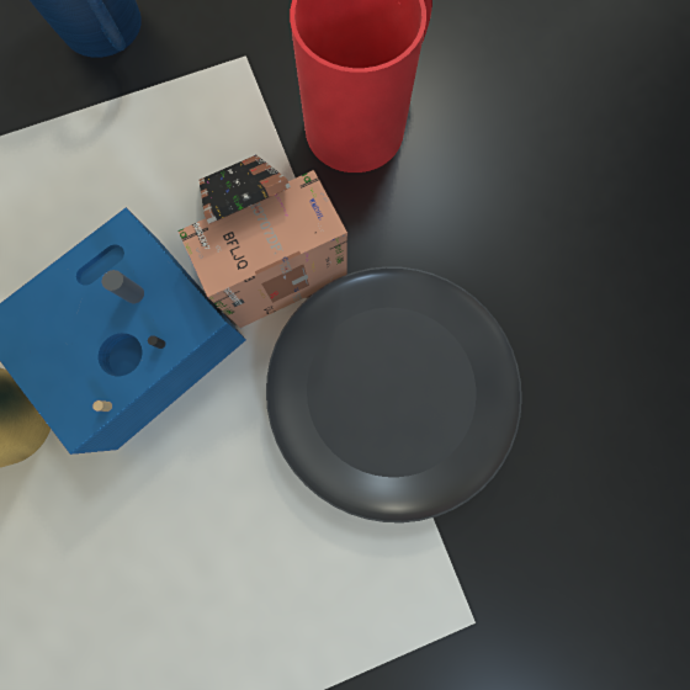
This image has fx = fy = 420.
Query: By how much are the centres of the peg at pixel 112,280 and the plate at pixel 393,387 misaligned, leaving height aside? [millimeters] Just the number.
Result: 188
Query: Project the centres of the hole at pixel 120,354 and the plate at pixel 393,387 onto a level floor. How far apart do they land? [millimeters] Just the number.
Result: 184
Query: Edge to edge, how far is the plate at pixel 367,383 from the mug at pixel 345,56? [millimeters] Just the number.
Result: 96
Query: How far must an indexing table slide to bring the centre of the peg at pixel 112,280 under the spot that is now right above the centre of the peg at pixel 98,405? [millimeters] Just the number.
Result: 76
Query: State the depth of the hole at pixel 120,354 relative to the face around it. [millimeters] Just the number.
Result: 13
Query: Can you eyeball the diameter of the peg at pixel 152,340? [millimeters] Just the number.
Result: 6
